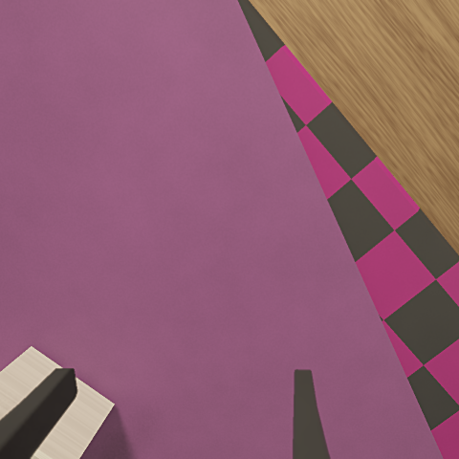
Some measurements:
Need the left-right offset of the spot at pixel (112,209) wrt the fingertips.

4.9 centimetres left

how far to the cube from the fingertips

11.0 centimetres

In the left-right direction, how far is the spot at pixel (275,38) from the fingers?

1.6 centimetres right

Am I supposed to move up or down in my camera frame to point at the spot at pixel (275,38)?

up

